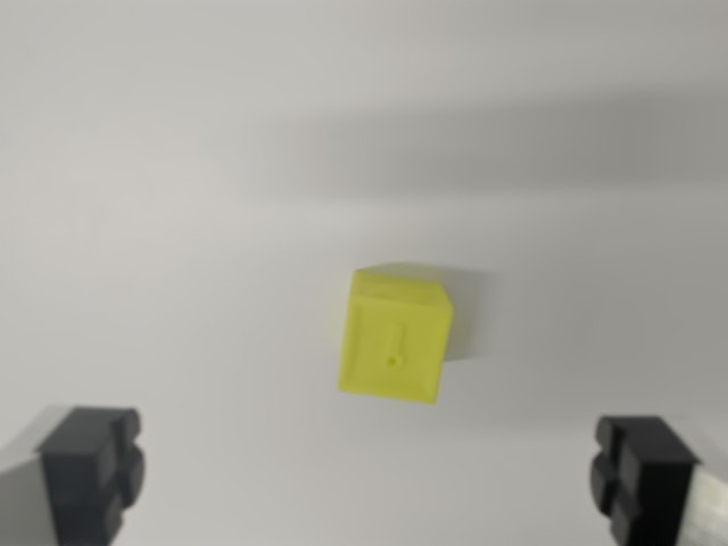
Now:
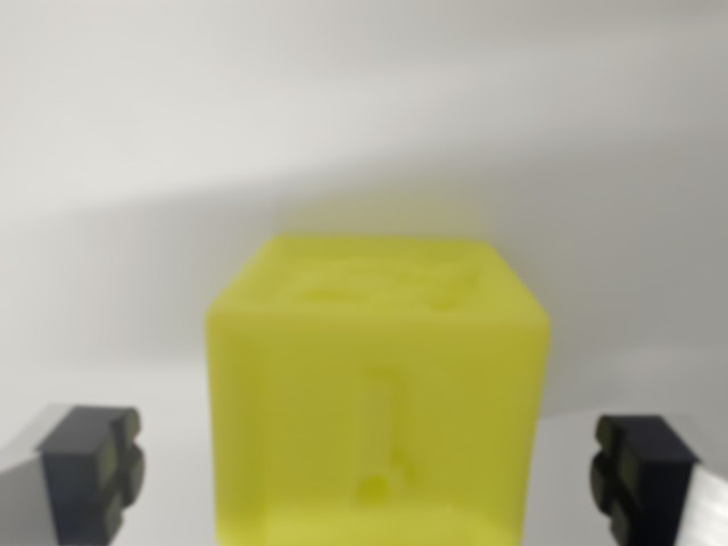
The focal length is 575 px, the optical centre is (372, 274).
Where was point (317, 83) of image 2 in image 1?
[382, 212]
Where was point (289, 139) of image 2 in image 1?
[368, 231]
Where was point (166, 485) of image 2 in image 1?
[290, 373]
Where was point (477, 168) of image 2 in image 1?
[440, 250]
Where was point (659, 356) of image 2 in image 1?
[508, 334]
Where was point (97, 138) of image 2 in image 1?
[293, 223]
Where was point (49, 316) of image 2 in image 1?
[256, 292]
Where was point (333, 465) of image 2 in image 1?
[382, 348]
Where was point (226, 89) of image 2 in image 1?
[347, 210]
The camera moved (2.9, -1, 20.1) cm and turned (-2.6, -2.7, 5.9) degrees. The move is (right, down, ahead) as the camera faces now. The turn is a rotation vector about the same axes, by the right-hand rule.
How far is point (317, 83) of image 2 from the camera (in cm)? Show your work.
Match in image 1: (382, 212)
Lens distortion: small
Without the rotation = (382, 212) rotated by (2.6, 2.7, -5.9) degrees = (401, 183)
Disparity in y = 183 − 83 = 100 px
Pixels from centre = 183 − 274 = -91 px
Depth = (focal length × move down − pixels from centre × move ahead) ÷ disparity = (575 × (-1) − (-91) × 20.1) ÷ 100 = (-575 − (-1829.1)) ÷ 100 = 1254.1 ÷ 100 = 12.5 cm
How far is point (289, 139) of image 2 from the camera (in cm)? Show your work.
Match in image 1: (368, 231)
Lens distortion: small
Without the rotation = (368, 231) rotated by (2.6, 2.7, -5.9) degrees = (389, 204)
Disparity in x = 389 − 289 = 100 px
Pixels from centre = 389 − 372 = 17 px
Depth = (focal length × move right − pixels from centre × move ahead) ÷ disparity = (575 × 2.9 − 17 × 20.1) ÷ 100 = (1667.5 − 341.7) ÷ 100 = 1325.8 ÷ 100 = 13.3 cm
